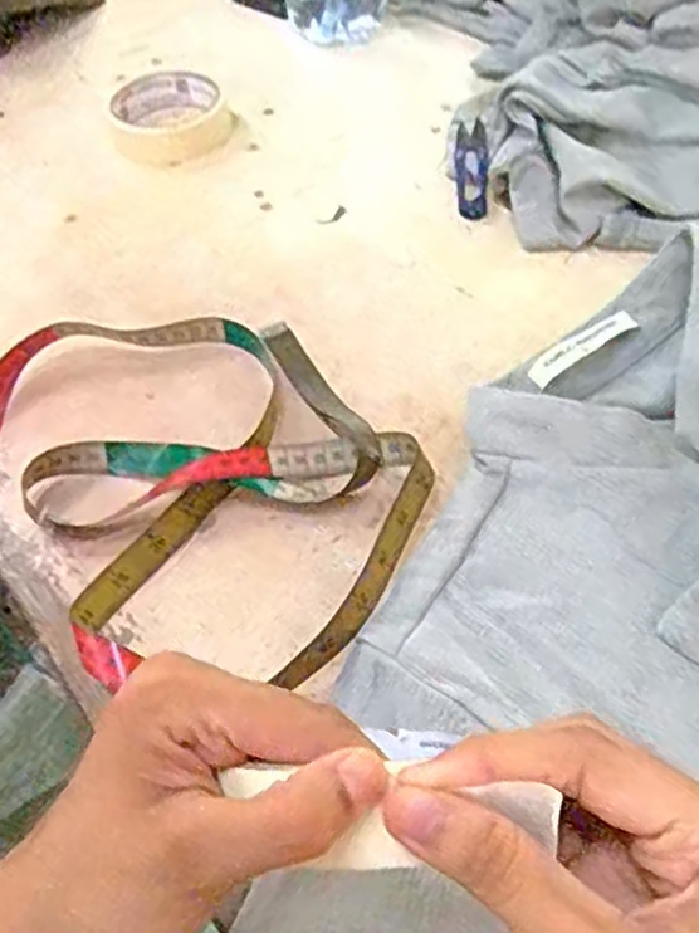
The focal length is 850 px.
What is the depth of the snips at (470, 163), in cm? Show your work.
Opposite edges: (475, 120), (481, 219)
Real span ≈ 7.0 cm
Span in the image = √((481 - 475)² + (219 - 120)²) = 99 px
Distance from the camera = focal length · real span / span in the image = 850 · 7.0 / 99 = 60.1 cm
